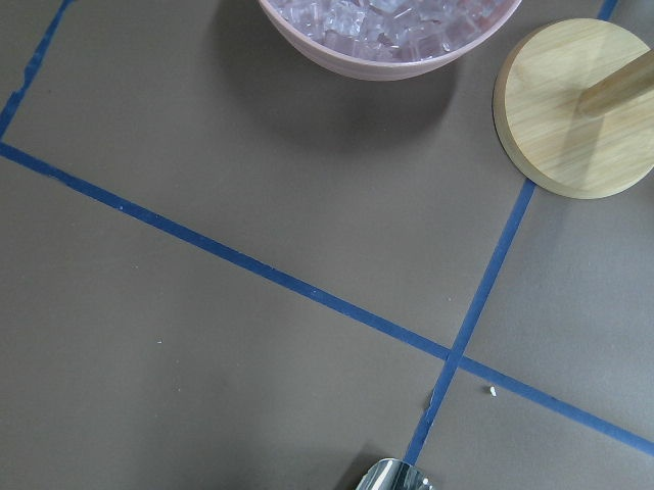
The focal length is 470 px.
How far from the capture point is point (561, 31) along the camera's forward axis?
387 mm

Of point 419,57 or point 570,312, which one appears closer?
point 419,57

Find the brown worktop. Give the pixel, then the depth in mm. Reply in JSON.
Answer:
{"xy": [205, 409], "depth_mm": 361}

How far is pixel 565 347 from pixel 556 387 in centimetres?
3.3

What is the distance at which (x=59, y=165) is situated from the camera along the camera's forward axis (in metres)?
0.367

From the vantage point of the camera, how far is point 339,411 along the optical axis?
1.203 feet

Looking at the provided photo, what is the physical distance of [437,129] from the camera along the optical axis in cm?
38.7

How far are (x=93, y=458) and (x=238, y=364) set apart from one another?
0.127 meters

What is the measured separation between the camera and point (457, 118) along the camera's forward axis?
38.9 centimetres

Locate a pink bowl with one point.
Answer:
[383, 60]

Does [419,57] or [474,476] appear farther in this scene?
[474,476]

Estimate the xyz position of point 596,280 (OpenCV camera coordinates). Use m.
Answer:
(0.219, 0.030, 0.387)

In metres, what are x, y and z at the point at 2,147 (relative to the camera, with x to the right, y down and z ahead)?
(-0.253, -0.075, 0.365)

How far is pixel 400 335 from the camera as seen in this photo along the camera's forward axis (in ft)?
1.225

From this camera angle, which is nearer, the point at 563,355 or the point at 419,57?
the point at 419,57

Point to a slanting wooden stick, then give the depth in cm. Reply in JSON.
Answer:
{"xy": [622, 84], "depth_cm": 33.2}

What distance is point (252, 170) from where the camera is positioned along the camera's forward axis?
1.232 ft

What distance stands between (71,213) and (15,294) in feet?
0.240

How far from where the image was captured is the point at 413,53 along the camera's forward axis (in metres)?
0.333

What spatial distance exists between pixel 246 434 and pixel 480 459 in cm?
18.4
